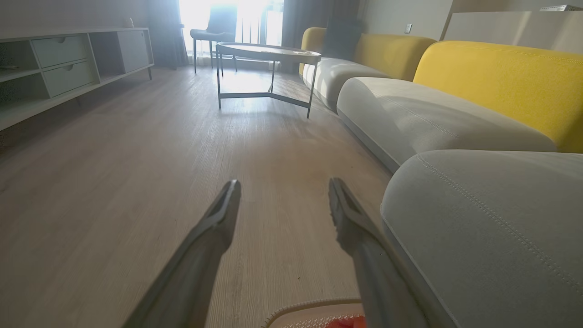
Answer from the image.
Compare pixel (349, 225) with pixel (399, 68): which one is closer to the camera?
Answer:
pixel (349, 225)
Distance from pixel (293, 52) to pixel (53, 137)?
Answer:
around 156 cm
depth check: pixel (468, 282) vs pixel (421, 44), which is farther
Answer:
pixel (421, 44)
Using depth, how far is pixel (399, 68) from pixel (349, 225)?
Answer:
around 226 cm
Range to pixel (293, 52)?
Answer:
around 164 cm
